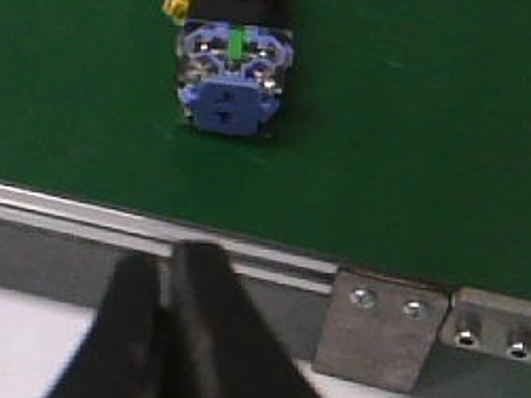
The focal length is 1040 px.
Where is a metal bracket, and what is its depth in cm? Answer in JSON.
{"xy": [381, 324], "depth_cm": 32.0}
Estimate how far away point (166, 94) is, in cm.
34.2
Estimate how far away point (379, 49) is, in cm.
35.6
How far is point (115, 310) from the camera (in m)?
0.096
